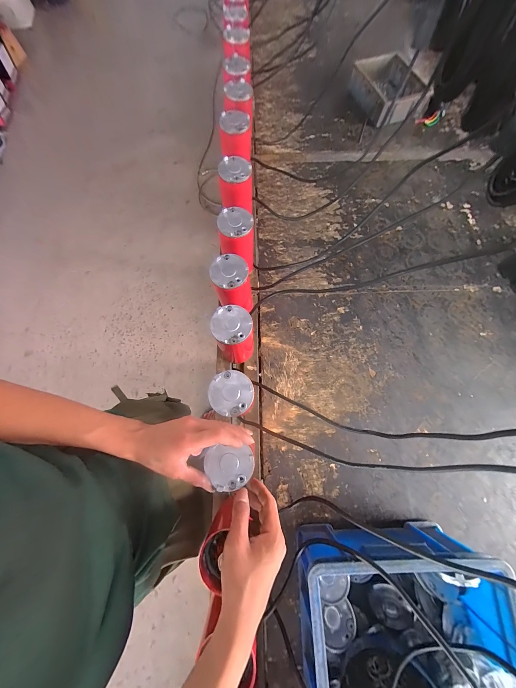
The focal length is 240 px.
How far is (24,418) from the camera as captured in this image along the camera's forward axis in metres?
0.306

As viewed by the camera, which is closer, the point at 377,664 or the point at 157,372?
the point at 377,664

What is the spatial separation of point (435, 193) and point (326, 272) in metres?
0.493

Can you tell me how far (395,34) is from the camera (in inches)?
39.39

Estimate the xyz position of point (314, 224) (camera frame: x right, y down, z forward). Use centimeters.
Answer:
(17.2, -36.2, 71.2)

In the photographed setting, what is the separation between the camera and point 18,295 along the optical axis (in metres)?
1.536

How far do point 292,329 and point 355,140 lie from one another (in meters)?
0.769

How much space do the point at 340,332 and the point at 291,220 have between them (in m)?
0.359

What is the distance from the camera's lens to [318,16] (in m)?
0.858

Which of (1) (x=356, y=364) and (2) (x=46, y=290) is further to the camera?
(2) (x=46, y=290)

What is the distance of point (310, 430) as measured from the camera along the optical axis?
535 mm

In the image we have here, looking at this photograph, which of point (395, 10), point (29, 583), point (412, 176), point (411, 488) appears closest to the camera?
point (29, 583)

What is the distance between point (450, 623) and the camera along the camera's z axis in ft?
1.220

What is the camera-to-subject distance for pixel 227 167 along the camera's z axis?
1.814 feet

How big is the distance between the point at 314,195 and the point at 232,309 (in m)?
0.565

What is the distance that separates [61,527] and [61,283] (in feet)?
6.088

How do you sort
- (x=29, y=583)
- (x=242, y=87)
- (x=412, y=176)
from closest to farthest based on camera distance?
(x=29, y=583) < (x=242, y=87) < (x=412, y=176)

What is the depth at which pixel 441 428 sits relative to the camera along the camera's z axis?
0.536 m

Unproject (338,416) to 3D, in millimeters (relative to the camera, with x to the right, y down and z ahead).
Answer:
(188, 167, 547)

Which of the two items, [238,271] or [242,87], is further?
[242,87]

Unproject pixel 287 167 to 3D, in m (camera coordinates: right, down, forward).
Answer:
(0.100, -0.598, 0.798)

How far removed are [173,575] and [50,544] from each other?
1.343m

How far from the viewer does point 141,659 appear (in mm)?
1058
